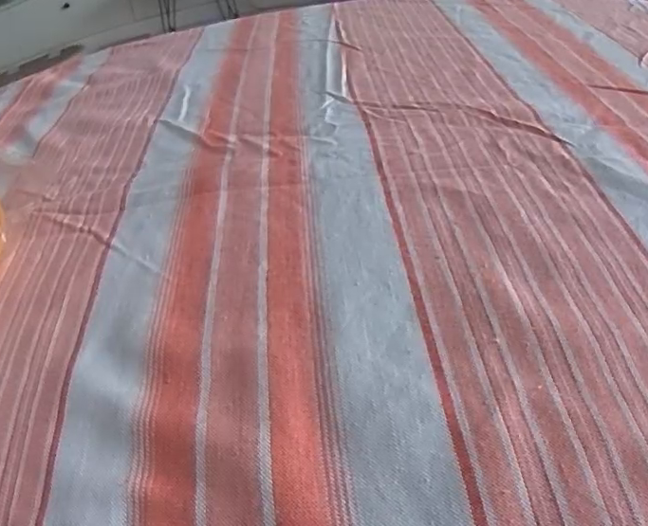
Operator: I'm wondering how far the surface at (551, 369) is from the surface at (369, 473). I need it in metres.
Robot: around 0.058 m
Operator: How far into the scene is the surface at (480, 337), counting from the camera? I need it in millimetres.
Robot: around 160 mm
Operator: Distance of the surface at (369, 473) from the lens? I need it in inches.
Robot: around 5.2 in
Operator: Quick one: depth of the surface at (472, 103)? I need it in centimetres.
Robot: around 28.4 cm
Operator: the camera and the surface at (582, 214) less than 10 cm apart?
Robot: nope
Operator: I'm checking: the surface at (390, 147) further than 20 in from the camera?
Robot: nope
